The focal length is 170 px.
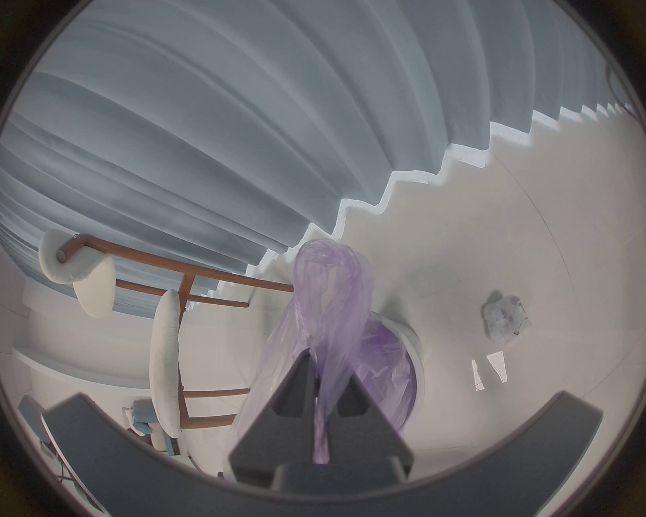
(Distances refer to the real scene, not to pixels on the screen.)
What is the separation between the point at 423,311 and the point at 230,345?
99.0cm

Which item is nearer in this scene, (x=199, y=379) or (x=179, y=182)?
(x=179, y=182)

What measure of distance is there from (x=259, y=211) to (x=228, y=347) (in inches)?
32.51

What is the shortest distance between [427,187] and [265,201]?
519mm

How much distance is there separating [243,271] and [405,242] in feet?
2.55

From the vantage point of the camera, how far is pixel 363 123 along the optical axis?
36.2 centimetres

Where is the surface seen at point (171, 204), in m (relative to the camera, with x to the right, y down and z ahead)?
(-0.427, -0.159, 0.384)

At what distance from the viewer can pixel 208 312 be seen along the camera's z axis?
45.57 inches

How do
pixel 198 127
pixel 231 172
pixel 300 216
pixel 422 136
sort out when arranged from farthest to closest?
1. pixel 300 216
2. pixel 231 172
3. pixel 422 136
4. pixel 198 127

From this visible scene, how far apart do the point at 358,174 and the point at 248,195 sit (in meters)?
0.33

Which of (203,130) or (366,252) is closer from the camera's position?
(203,130)

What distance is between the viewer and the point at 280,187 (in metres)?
0.42

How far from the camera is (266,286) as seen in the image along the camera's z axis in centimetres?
58.0

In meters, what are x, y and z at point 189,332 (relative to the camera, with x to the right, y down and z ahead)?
(-1.311, 0.711, 1.392)

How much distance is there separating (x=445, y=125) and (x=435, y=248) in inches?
13.90

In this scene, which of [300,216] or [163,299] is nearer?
[163,299]

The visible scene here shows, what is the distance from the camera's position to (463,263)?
1.185 ft

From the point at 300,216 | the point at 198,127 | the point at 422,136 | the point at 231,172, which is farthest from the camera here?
the point at 300,216

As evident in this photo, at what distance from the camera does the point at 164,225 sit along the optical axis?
479mm

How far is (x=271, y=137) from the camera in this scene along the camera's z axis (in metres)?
0.38

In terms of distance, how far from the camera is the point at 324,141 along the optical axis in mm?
342

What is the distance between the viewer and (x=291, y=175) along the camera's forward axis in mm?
443

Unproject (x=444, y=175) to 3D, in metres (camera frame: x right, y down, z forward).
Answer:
(0.379, -0.262, 0.435)
